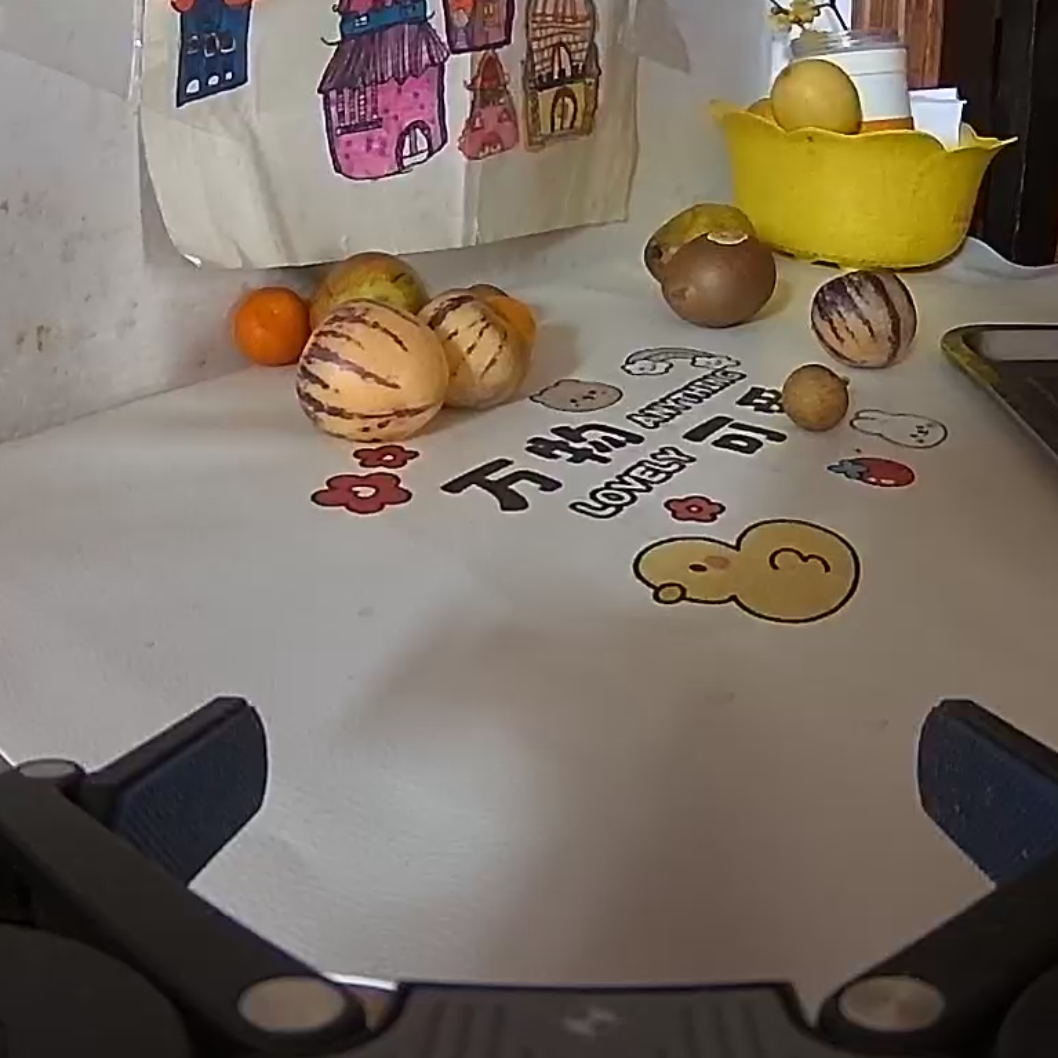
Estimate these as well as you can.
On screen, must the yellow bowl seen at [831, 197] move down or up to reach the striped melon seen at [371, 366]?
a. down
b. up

a.

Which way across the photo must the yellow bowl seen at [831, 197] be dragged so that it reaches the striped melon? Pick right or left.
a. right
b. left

b.

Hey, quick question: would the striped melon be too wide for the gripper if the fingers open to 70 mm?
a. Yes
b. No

b.

